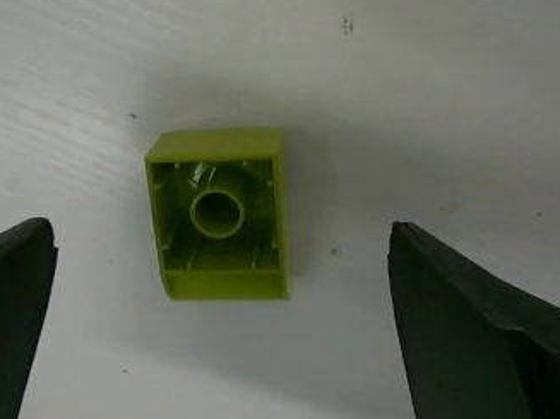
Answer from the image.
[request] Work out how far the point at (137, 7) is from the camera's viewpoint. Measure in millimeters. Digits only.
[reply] 162
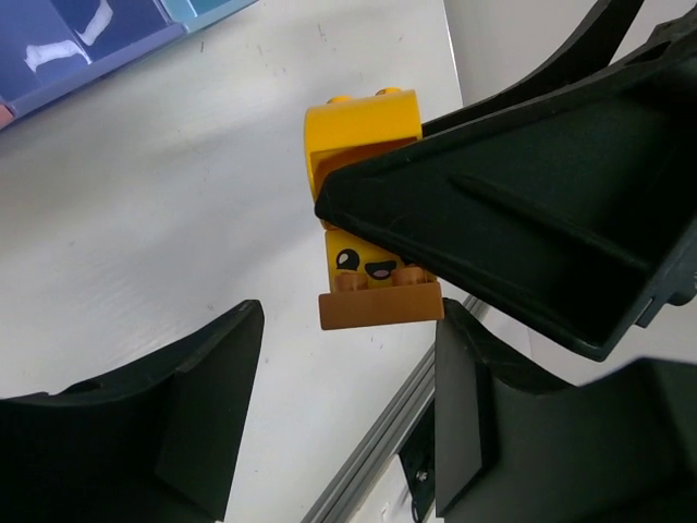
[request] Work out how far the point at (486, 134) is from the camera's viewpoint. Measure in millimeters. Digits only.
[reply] 101
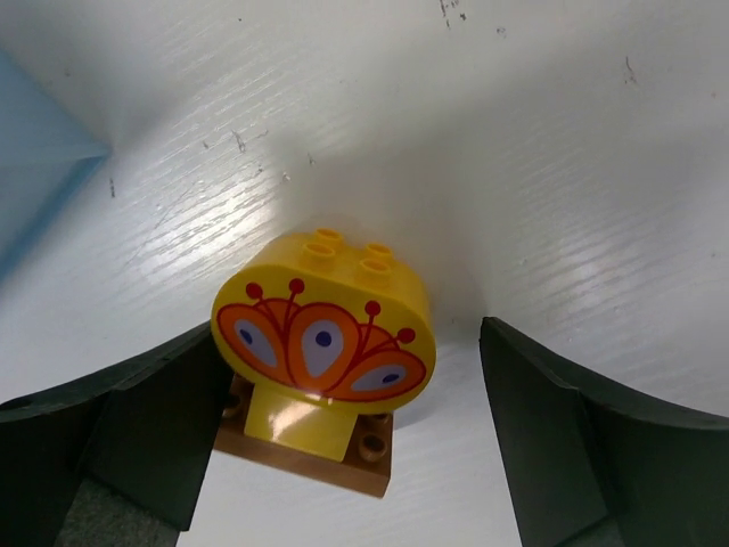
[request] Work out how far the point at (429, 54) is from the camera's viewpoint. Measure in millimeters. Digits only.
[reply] 125
